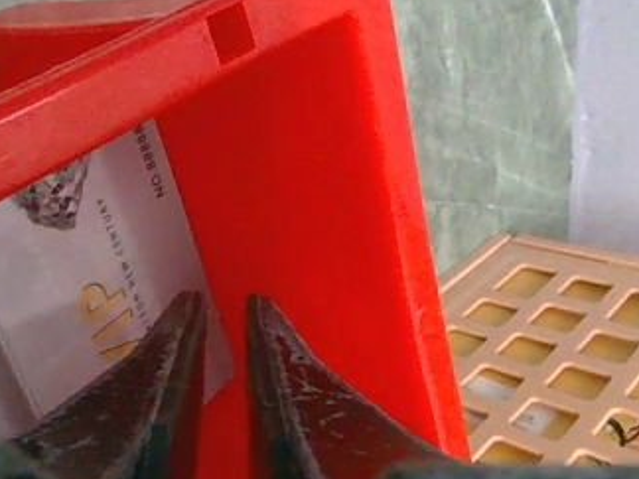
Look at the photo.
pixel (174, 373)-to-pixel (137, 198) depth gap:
76 mm
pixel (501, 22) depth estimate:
300 mm
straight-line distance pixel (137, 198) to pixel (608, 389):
147 mm
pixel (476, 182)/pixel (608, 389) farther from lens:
pixel (476, 182)
